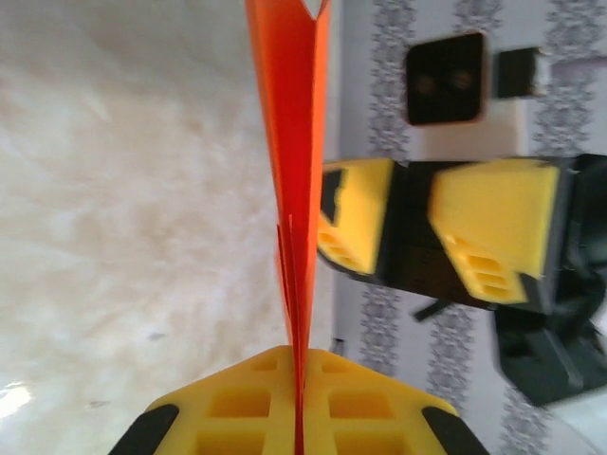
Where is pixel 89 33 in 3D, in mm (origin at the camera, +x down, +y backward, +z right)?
(-102, -190, -107)

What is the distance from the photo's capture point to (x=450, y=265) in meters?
0.177

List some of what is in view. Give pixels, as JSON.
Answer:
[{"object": "paper", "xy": [295, 142]}]

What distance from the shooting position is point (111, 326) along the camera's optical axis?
0.217 m

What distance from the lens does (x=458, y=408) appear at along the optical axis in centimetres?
69.1

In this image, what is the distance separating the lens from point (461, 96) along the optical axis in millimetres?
180

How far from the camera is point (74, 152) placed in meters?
0.187

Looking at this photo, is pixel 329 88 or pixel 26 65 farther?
pixel 329 88

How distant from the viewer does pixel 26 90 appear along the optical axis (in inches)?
6.44

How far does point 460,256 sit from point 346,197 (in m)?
0.051

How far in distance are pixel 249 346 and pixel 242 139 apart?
20.6 centimetres

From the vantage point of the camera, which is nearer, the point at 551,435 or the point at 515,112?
the point at 515,112

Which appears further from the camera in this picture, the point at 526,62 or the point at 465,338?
the point at 465,338

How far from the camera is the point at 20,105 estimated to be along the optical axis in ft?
0.531

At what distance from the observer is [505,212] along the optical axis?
109mm

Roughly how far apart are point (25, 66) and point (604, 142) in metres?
0.706

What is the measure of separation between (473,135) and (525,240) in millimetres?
92

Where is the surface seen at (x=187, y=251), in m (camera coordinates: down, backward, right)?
(0.016, -0.278, -0.082)
